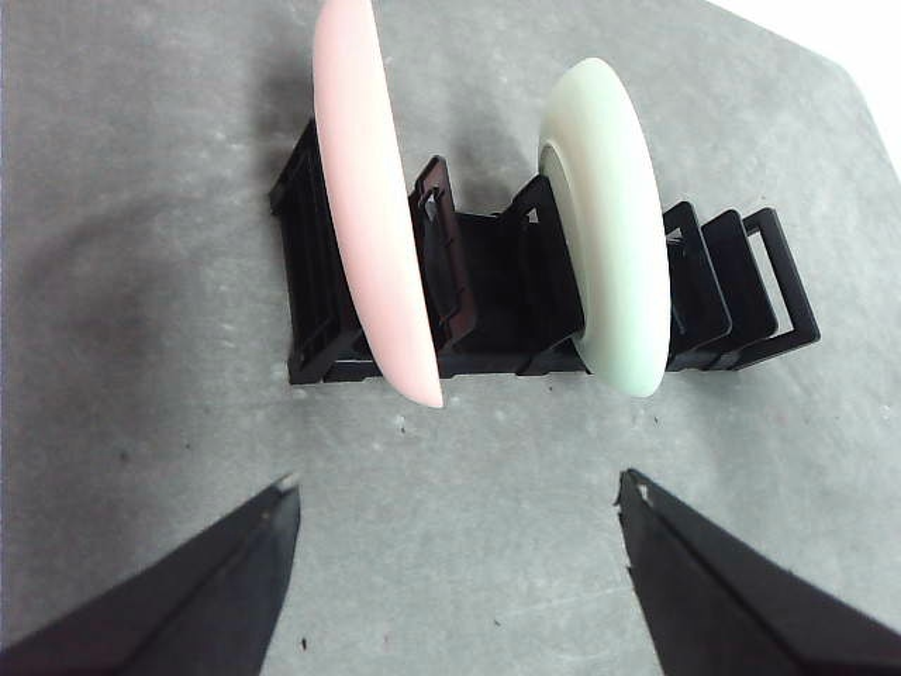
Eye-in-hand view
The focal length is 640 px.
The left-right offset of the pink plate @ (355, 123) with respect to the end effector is 3.8cm left.
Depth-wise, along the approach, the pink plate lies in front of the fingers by 13.2cm.
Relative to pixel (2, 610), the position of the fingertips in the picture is higher.
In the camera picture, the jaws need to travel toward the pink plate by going up.
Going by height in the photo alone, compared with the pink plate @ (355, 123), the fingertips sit lower.
